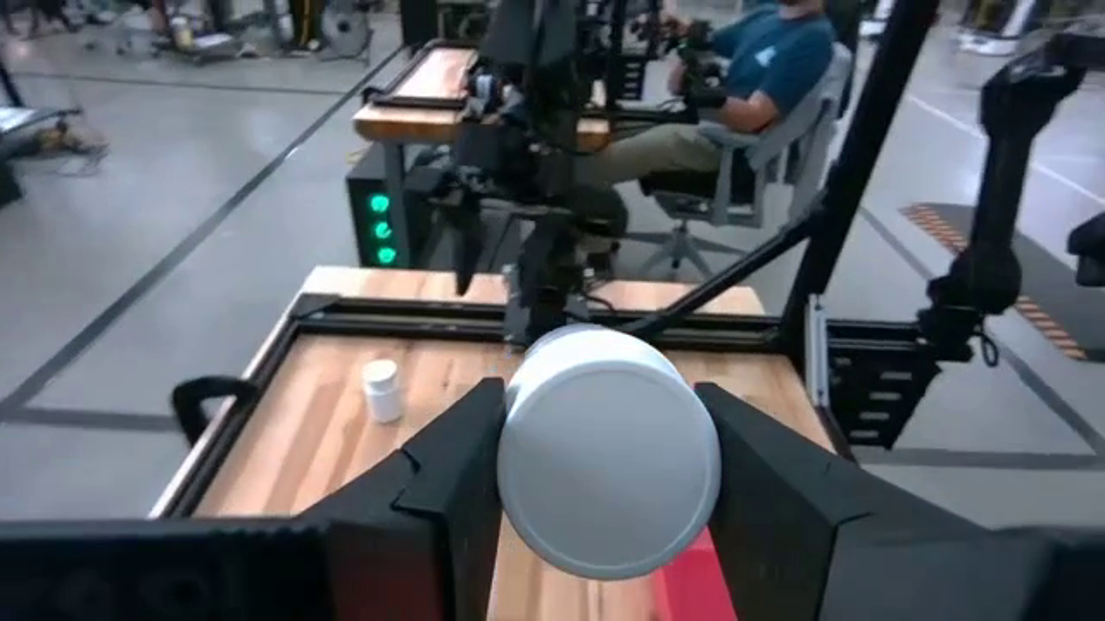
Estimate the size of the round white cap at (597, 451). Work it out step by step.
Real size ≈ 3.5 cm
Edges: (538, 372), (675, 555)
Apparent size = √((675 − 538)² + (555 − 372)²) = 229 px
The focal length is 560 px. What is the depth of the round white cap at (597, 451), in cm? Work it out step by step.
Distance from the camera = focal length × real size ÷ apparent size = 560 × 3.5 ÷ 229 = 8.6 cm
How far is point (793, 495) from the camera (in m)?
0.069
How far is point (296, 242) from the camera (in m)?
2.686
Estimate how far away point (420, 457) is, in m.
0.072
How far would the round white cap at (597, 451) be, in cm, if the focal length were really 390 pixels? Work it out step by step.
Distance from the camera = focal length × real size ÷ apparent size = 390 × 3.5 ÷ 229 = 6.0 cm
